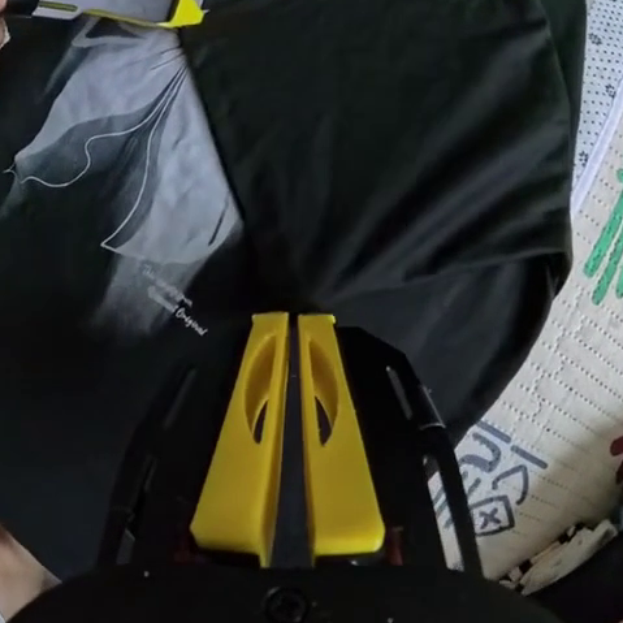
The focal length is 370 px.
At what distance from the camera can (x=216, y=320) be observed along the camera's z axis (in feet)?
0.612

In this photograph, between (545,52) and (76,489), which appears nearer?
(545,52)

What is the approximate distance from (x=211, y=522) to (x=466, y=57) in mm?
226

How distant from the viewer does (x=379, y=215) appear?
0.170 m

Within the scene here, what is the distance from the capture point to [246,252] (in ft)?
0.599

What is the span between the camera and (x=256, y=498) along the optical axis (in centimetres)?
6.3

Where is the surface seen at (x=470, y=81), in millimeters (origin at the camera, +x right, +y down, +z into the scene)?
(84, -121, 162)

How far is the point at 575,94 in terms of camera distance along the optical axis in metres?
0.155

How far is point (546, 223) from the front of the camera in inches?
6.43

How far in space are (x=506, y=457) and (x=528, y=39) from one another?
238mm

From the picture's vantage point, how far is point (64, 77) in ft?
0.619

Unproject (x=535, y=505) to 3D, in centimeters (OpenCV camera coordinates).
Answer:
(13.9, 11.7, 18.3)

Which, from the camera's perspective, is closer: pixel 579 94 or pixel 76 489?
pixel 579 94

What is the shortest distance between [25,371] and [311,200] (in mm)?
222

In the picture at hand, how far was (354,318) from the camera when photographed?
7.05 inches

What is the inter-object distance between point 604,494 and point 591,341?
0.106m

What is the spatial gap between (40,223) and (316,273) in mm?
184

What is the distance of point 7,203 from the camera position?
0.199 meters

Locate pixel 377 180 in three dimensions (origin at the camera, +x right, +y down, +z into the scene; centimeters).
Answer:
(3.3, -6.4, 17.1)

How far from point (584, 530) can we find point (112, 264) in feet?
1.104
